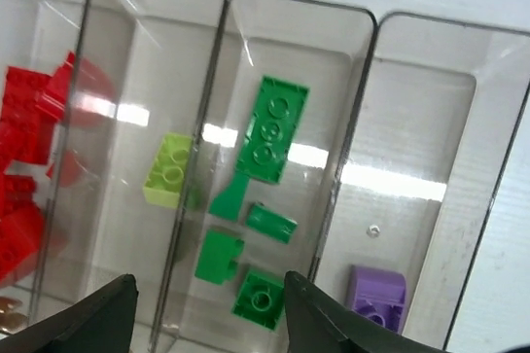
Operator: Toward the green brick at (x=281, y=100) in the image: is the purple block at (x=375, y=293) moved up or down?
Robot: up
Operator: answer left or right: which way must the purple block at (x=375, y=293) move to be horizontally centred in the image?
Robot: left
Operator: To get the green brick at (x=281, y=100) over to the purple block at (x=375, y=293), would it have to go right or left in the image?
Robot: right
